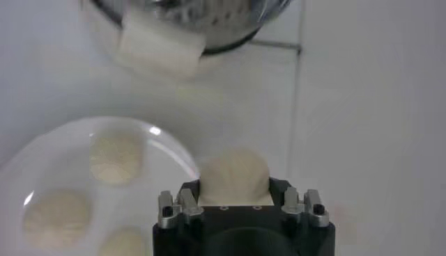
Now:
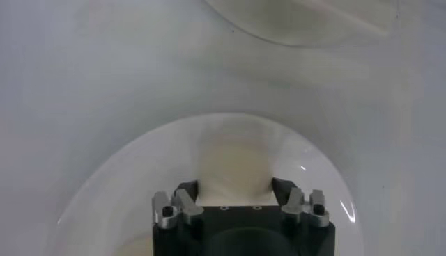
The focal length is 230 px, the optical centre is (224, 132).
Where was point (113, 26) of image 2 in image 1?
[46, 50]
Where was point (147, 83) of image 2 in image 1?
[70, 87]
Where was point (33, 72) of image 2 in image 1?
out of view
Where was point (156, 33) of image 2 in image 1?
[77, 55]
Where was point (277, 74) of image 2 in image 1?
[162, 85]
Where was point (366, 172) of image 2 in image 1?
[225, 149]
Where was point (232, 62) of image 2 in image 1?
[130, 76]
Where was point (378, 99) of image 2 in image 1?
[234, 102]
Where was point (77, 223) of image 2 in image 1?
[15, 172]
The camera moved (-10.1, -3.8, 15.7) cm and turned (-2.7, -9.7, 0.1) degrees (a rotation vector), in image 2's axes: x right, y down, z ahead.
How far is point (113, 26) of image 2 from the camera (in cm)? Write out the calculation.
In image 1: (46, 50)
Lens distortion: small
Without the rotation = (46, 50) rotated by (2.7, 9.7, -0.1) degrees = (99, 47)
Disparity in y = 47 − 26 = 21 px
Pixels from centre = 47 − 132 = -85 px
Depth = (focal length × move down − pixels from centre × move ahead) / disparity = (230 × (-3.8) − (-85) × 15.7) / 21 = (-874 − (-1334.5)) / 21 = 460.5 / 21 = 21.9 cm
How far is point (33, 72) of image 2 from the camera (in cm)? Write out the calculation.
In image 1: out of view, so can't triangulate
Depth ≈ 20.3 cm
